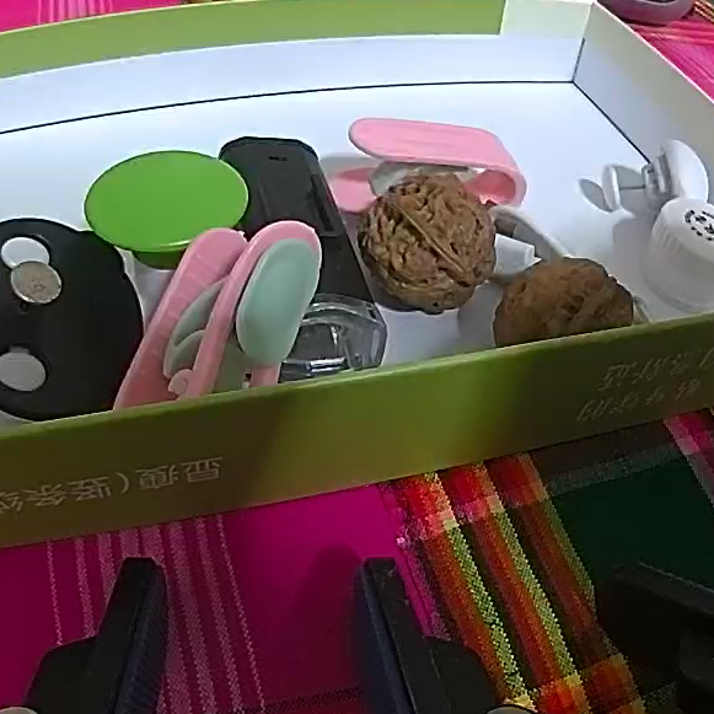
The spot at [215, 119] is 0 mm above the table.
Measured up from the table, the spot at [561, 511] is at 0 mm.
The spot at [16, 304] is 23 mm above the table.
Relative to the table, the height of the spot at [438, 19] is 29 mm.
